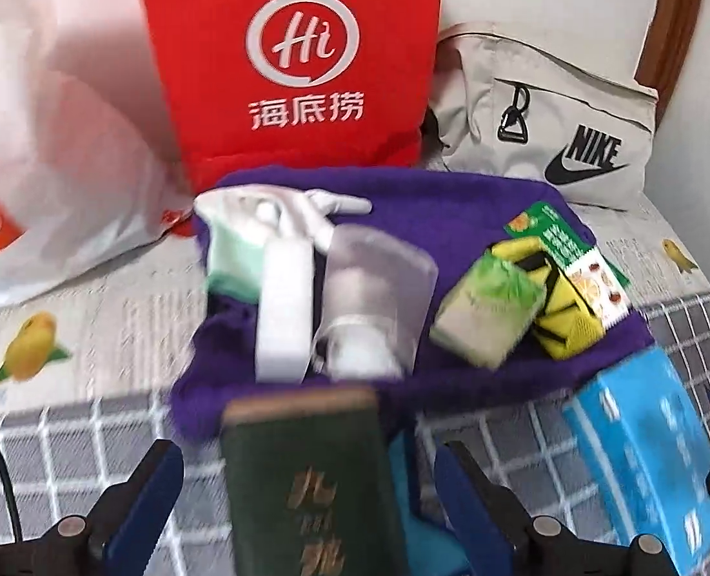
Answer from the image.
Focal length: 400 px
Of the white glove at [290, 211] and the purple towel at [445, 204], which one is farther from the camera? purple towel
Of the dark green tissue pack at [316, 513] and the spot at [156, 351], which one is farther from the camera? spot at [156, 351]
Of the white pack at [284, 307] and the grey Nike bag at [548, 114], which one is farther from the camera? grey Nike bag
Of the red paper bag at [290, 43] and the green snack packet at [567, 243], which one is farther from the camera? green snack packet
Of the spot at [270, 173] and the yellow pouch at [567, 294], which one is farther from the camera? spot at [270, 173]
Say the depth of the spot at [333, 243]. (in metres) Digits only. 0.30
